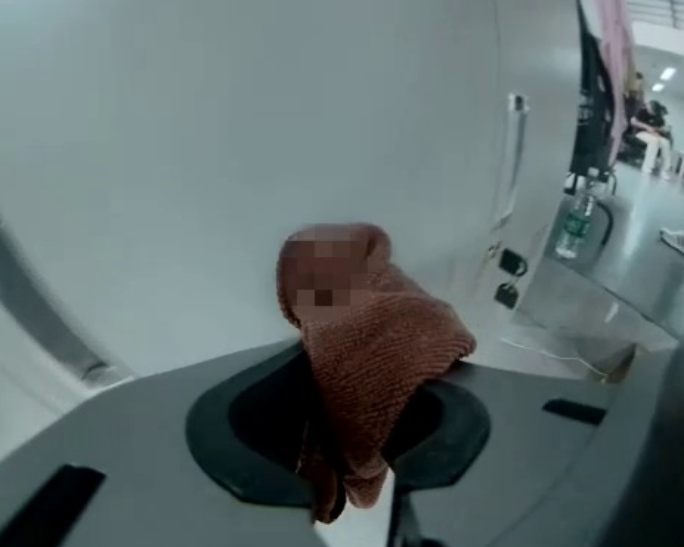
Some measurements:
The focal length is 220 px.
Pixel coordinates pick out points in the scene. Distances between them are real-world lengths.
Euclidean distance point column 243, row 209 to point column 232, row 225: 0.2 inches
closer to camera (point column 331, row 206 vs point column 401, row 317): point column 331, row 206
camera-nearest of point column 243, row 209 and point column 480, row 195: point column 243, row 209
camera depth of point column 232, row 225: 2.3 inches
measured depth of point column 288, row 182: 2.3 inches
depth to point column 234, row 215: 2.2 inches
